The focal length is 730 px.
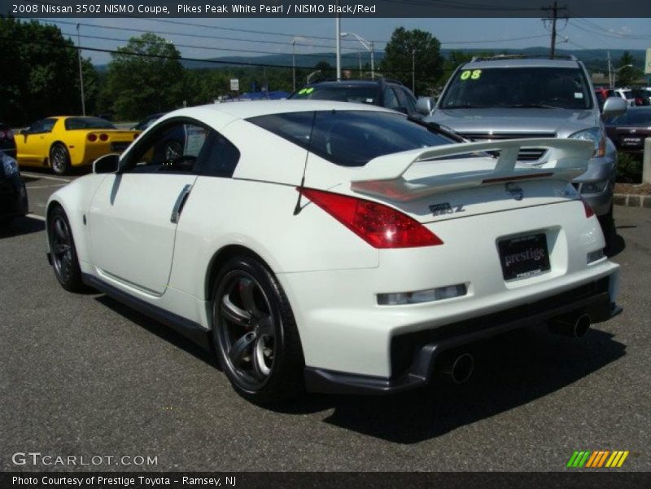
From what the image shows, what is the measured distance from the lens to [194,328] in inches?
157

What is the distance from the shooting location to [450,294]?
3107 millimetres

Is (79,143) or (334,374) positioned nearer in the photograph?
(334,374)

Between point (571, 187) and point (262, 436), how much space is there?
2.08 meters

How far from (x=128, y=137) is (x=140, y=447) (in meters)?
14.3

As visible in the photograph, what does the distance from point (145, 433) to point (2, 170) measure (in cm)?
646

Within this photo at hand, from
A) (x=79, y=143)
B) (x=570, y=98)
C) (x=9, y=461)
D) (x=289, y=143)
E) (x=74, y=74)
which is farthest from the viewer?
(x=74, y=74)

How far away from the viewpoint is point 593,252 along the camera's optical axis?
3734 millimetres

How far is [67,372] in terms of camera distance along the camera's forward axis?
4184 mm

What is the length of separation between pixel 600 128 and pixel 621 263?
135cm

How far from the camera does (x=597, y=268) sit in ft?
12.2

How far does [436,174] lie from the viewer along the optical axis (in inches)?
130

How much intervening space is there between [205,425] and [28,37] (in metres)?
81.4

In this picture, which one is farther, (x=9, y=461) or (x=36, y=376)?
(x=36, y=376)

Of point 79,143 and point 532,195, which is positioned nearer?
point 532,195

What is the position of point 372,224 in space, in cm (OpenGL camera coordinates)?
(20, 9, -311)

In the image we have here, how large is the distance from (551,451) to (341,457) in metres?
0.90

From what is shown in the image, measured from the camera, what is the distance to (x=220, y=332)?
150 inches

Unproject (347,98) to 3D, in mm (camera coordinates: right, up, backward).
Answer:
(340, 2300, -11453)

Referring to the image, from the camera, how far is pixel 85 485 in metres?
2.95

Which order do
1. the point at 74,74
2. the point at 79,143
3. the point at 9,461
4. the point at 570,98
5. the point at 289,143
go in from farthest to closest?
the point at 74,74 → the point at 79,143 → the point at 570,98 → the point at 289,143 → the point at 9,461

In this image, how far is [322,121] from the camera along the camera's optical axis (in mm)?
4070

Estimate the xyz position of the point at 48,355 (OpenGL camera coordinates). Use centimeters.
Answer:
(-171, -68, -448)
